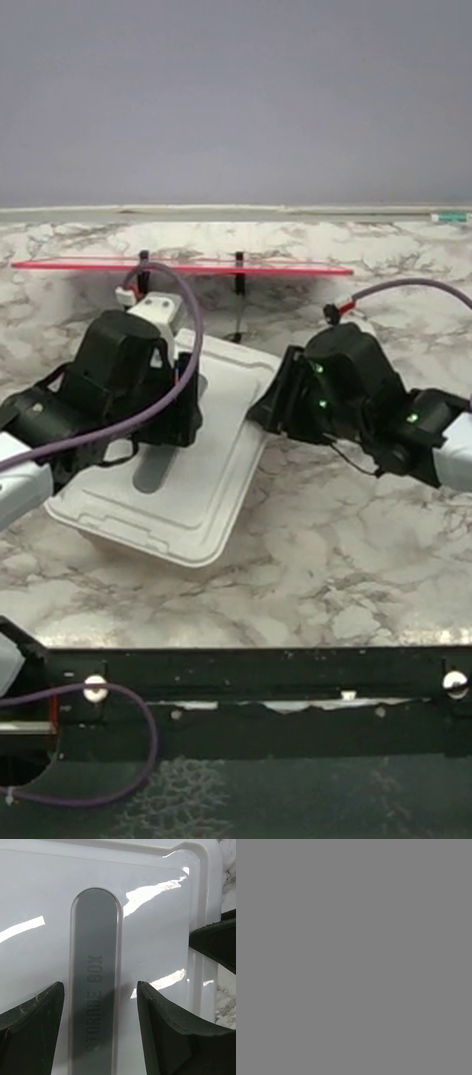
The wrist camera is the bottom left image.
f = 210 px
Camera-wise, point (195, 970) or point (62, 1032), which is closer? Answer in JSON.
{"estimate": "point (62, 1032)"}

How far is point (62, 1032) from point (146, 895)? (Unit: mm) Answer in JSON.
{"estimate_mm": 117}

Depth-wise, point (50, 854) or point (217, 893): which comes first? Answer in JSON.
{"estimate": "point (50, 854)"}

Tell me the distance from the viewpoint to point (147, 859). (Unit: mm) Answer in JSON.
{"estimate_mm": 160}

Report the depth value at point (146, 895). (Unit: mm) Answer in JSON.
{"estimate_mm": 160}

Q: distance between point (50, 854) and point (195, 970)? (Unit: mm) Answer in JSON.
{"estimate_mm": 140}

